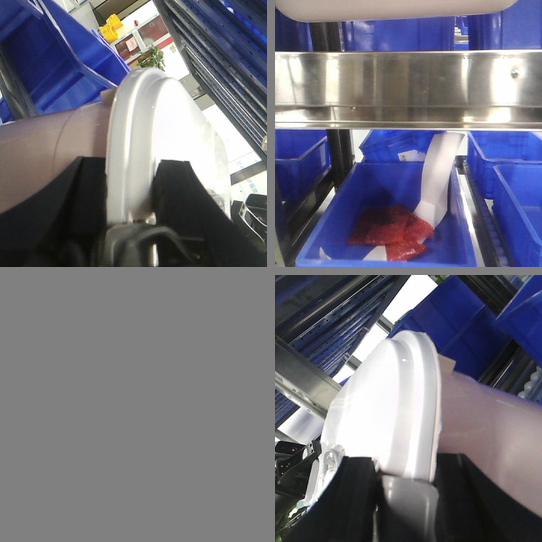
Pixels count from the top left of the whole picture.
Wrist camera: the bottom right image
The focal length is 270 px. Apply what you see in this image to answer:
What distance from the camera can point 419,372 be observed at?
0.111m

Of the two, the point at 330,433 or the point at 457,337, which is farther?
the point at 457,337

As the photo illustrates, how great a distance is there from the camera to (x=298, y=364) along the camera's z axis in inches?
21.16

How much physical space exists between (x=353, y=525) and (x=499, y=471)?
0.260 ft

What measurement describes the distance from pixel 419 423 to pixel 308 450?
33.8 cm

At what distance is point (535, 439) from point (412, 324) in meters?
0.797

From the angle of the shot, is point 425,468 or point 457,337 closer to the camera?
point 425,468

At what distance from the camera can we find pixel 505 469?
0.130 m

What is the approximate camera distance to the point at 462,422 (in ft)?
0.413

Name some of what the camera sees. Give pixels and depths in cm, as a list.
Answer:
- pinkish wall (501, 442): 13.2 cm

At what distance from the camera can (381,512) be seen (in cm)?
9.7

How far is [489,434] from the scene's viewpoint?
5.13 inches

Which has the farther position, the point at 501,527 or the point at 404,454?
the point at 404,454

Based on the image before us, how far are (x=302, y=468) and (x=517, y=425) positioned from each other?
328 millimetres

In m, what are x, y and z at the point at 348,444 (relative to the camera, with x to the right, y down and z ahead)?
(-0.031, 0.019, 0.143)

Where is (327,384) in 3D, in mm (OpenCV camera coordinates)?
(-161, -48, 542)

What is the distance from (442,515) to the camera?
0.083 meters

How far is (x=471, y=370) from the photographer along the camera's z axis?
932mm
